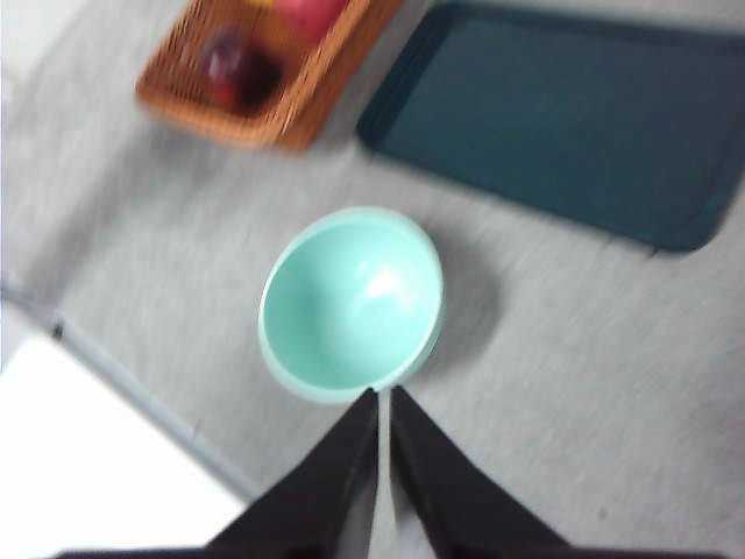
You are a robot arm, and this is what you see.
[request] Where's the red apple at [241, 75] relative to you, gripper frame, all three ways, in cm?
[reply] left 12.2cm, then up 7.1cm, then forward 38.8cm
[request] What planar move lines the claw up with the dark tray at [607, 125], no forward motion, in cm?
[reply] right 14.8cm, then up 4.0cm
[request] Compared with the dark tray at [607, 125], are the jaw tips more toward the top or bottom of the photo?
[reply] bottom
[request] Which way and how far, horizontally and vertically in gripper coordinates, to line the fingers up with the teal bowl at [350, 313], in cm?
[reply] left 2.2cm, then down 8.5cm
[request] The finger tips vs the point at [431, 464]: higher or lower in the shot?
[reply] higher
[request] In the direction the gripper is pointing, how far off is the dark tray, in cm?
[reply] around 25.6cm
